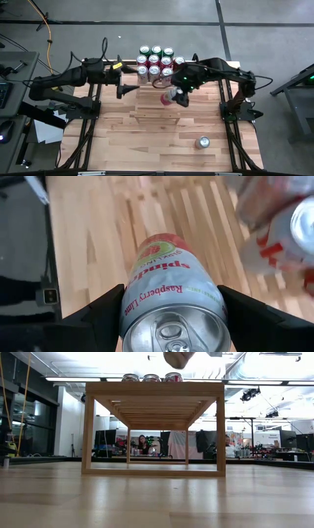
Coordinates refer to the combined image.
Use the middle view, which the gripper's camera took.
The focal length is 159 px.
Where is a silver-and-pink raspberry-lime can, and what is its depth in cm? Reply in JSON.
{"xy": [172, 304], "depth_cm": 7.0}
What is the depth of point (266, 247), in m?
0.171
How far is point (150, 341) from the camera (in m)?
0.078
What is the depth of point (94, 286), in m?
0.466
